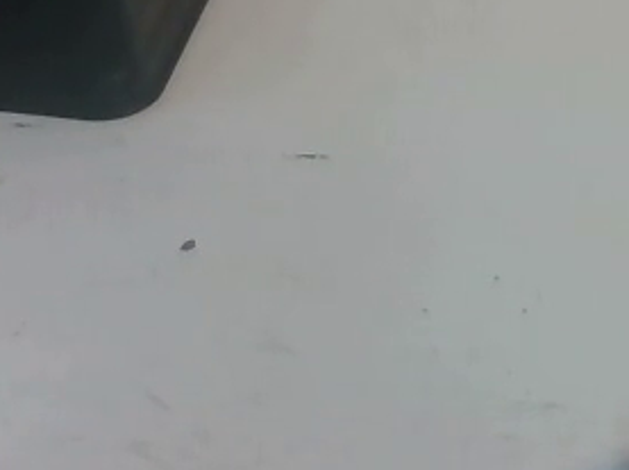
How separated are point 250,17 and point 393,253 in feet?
0.399

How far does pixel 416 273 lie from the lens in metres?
0.330

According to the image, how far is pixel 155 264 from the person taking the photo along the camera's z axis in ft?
1.105

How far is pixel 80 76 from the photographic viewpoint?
380 mm

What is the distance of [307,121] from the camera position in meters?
0.383

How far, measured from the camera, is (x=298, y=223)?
347 millimetres

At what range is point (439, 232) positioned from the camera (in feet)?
1.119

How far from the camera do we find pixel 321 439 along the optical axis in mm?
288

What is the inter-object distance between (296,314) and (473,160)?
75 millimetres

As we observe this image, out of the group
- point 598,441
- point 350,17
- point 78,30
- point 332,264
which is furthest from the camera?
point 350,17

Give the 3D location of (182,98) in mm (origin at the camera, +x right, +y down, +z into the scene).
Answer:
(-36, -38, 394)

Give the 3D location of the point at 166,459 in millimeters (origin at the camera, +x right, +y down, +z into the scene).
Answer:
(-31, 47, 287)

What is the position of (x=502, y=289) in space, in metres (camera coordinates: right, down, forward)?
(0.045, 0.013, 0.323)

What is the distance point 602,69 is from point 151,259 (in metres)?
0.146

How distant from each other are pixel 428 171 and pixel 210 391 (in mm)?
95

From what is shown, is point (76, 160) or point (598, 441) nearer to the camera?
point (598, 441)

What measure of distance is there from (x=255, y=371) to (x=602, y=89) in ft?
0.477

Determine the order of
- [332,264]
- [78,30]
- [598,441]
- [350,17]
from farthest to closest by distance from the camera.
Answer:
[350,17]
[78,30]
[332,264]
[598,441]

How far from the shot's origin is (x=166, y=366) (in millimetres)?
309

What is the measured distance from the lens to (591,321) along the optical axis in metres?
0.313

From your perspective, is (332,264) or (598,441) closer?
(598,441)

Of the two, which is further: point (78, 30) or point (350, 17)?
point (350, 17)

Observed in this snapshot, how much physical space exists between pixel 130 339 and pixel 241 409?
3.5 centimetres
